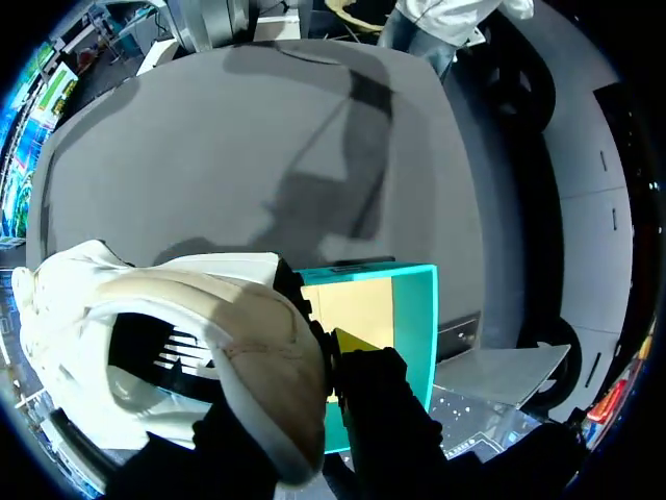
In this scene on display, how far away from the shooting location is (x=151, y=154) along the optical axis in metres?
0.339

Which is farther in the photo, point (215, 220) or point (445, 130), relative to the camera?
point (445, 130)

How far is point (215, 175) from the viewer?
367 mm

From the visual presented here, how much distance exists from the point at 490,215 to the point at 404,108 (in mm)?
1373

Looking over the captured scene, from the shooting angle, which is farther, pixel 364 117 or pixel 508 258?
pixel 508 258

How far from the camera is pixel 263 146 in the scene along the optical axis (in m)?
0.384

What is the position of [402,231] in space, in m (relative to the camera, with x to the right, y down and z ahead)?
(0.153, -0.036, 0.425)

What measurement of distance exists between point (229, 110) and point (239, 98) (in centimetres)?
4.0

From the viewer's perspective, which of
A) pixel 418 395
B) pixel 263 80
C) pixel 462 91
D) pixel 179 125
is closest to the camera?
pixel 418 395

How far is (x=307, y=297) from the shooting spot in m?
0.385

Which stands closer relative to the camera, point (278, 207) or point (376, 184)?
point (278, 207)

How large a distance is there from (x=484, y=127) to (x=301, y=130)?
6.629 feet

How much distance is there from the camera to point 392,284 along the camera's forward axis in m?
0.412

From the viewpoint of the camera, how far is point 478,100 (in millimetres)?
1433

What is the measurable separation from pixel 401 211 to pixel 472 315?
0.333m

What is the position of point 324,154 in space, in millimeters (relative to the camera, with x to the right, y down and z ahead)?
(-4, -185, 404)

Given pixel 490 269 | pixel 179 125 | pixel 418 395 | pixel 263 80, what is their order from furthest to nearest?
pixel 490 269
pixel 263 80
pixel 179 125
pixel 418 395

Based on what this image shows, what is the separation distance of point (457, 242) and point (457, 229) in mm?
30

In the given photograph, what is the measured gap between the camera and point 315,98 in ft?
1.326

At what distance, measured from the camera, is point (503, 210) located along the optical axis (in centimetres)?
135.3

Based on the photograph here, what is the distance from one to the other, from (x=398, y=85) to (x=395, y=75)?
4.6cm

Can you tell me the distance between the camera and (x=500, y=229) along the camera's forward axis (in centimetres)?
132.9

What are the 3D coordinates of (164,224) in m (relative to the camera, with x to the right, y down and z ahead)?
(-0.317, -0.049, 0.347)
